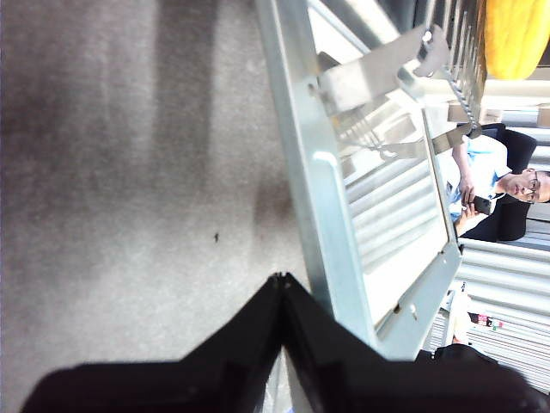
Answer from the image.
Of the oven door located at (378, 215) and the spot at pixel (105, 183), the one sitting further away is the oven door located at (378, 215).
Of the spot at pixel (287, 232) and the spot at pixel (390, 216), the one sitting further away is the spot at pixel (390, 216).
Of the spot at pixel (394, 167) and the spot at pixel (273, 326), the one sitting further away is the spot at pixel (394, 167).
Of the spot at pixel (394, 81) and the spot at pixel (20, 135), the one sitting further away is the spot at pixel (394, 81).
